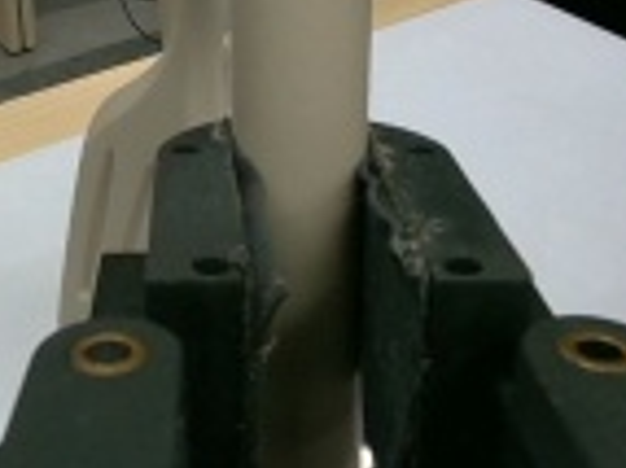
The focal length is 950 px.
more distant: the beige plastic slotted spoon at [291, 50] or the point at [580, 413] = beige plastic slotted spoon at [291, 50]
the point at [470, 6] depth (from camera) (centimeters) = 72.1
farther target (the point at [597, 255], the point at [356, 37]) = point at [597, 255]
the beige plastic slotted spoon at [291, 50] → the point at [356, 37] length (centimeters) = 0.7
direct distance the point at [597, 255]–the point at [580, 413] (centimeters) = 45.0
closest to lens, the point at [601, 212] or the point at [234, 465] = point at [234, 465]
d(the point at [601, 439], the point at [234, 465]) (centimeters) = 3.1
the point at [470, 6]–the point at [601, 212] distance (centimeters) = 25.2
